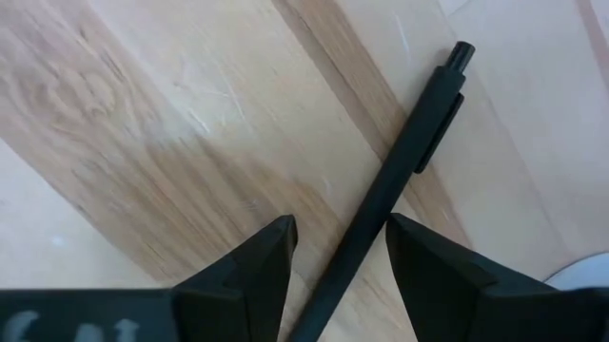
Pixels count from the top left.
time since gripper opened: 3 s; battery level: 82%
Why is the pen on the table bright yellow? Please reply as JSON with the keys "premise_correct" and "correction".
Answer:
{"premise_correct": false, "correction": "The pen is black, not bright yellow."}
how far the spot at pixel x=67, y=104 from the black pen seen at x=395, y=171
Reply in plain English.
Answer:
In the real scene, the spot at pixel x=67, y=104 and the black pen seen at x=395, y=171 are separated by 4.0in, point to point.
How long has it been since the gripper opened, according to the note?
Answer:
3 seconds
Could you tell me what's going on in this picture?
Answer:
A pen lies diagonally on a light wood-grain surface between the two fingers of a gripper, with a pale curved object partly visible at the right edge.
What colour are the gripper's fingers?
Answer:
The gripper's fingers are black.
